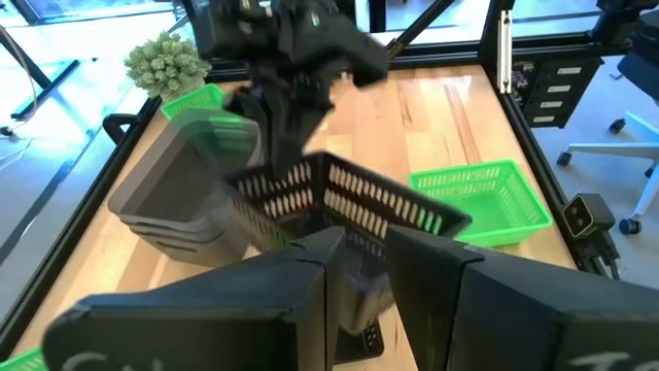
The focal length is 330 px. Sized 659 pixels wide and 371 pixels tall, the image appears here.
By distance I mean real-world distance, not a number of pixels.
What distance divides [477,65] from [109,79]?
3.033 meters

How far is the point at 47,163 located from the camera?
6.875ft

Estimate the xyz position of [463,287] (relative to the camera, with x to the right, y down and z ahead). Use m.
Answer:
(0.024, 0.018, 0.061)

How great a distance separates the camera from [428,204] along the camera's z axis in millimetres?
280

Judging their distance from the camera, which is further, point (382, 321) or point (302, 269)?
point (382, 321)

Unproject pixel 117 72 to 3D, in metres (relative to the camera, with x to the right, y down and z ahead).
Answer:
(-1.839, -0.999, 2.827)

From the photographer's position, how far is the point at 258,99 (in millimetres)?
306

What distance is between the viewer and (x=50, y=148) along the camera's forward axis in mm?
2198

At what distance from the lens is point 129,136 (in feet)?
2.190

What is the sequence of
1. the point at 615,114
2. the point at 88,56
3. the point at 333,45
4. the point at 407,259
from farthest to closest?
1. the point at 88,56
2. the point at 615,114
3. the point at 333,45
4. the point at 407,259

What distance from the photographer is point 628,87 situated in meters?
1.877

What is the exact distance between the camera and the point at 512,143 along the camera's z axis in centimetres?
58.8

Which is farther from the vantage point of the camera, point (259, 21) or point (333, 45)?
point (259, 21)

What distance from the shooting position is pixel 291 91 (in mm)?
282

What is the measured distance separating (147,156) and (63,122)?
8.507ft

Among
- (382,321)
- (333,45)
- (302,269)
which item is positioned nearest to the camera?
(302,269)

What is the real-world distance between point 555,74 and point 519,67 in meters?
0.082

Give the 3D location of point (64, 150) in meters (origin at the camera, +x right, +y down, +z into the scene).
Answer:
(-1.766, -0.252, 2.170)

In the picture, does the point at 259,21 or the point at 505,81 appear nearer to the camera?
the point at 259,21

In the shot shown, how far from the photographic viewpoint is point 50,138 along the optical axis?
2.268m

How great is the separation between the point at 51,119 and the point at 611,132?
357.3cm

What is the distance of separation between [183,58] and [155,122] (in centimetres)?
15.9

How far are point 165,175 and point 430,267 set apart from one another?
498mm
